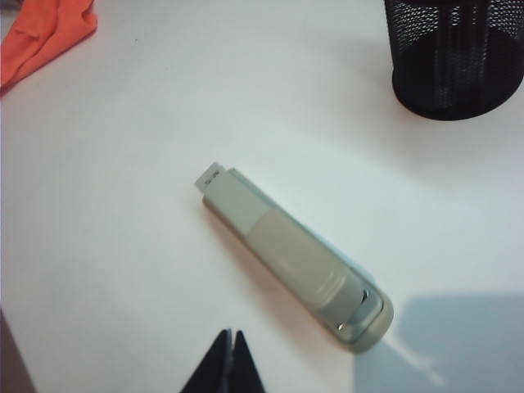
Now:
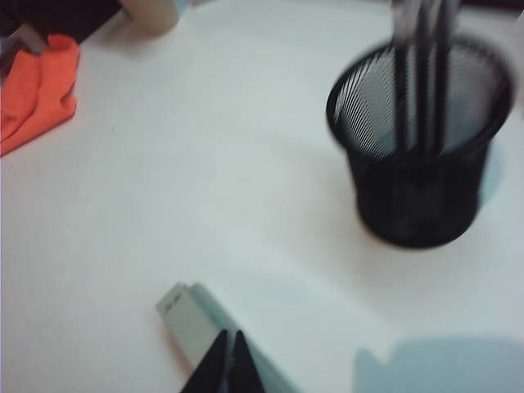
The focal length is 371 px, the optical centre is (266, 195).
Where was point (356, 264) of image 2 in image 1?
[394, 140]
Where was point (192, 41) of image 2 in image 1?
out of view
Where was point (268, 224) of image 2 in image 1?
[302, 113]
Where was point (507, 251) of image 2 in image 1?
out of view
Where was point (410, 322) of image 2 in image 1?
[450, 187]
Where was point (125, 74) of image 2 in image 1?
out of view
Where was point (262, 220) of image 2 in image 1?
[295, 110]
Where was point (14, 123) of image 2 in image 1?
[36, 42]
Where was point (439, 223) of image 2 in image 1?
[484, 89]
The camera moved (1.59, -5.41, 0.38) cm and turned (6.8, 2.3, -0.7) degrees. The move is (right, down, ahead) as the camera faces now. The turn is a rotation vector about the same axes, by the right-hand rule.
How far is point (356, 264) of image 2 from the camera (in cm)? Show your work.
Match in image 1: (394, 140)
Lens distortion: small
Corrected for the turn = (394, 140) rotated by (-6.8, -2.3, 0.7) degrees = (377, 186)
Shift in y = 186 - 264 = -78 px
Pixels from centre = 186 - 195 = -9 px
Depth = (focal length * move down - pixels from centre * move ahead) / shift = (371 * (-5.41) - (-9) * 0.38) / (-78) = (-2007.11 - (-3.42)) / (-78) = -2003.69 / (-78) = 25.7 cm
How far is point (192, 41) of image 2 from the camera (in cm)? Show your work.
Match in image 1: out of view, so can't triangulate
Depth ≈ 49.9 cm
